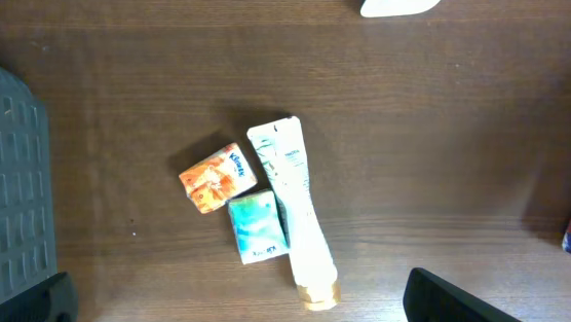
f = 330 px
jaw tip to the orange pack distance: 280 mm.
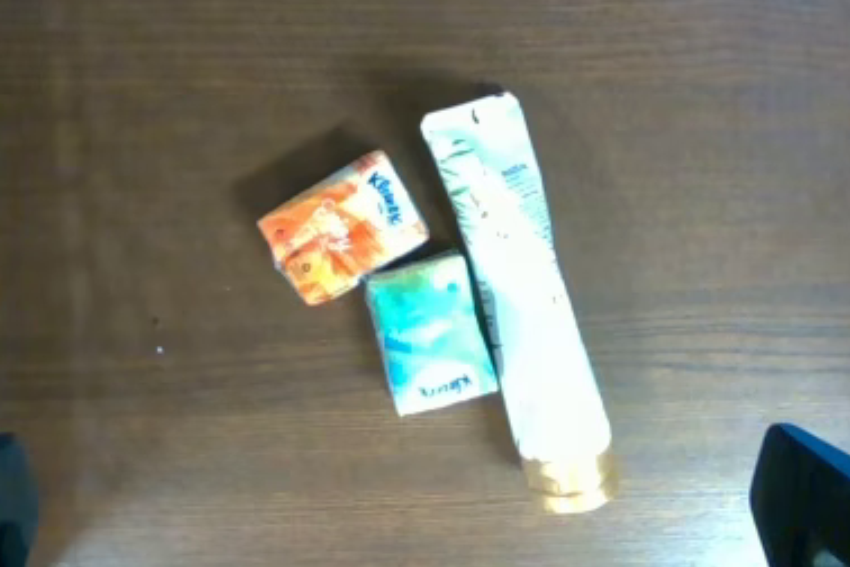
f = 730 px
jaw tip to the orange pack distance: 280 mm.
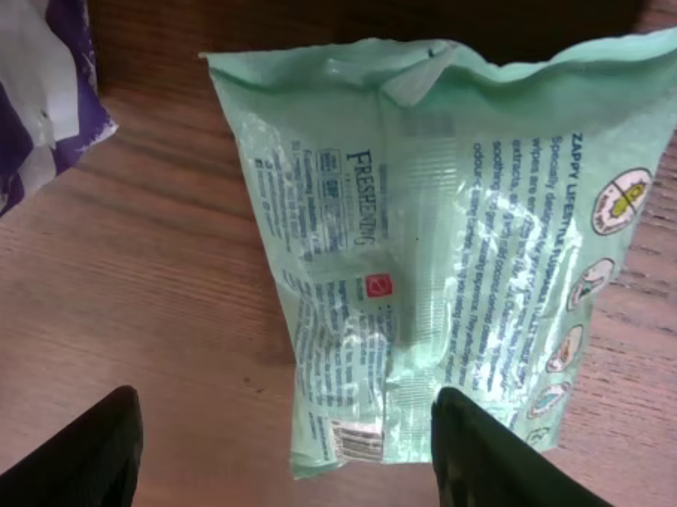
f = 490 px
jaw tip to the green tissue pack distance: 57 mm.
